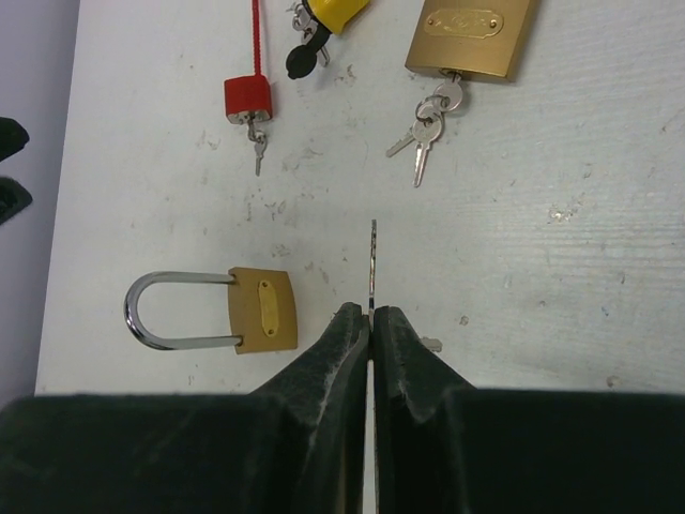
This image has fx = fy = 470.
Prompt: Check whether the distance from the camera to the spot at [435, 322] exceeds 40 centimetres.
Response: no

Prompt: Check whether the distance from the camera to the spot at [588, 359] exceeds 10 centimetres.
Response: yes

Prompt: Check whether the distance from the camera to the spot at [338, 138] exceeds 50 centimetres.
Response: no

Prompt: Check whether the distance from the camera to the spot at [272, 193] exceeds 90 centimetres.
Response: no

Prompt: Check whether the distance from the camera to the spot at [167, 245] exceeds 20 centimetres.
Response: yes

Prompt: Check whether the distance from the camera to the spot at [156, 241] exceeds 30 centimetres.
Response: yes

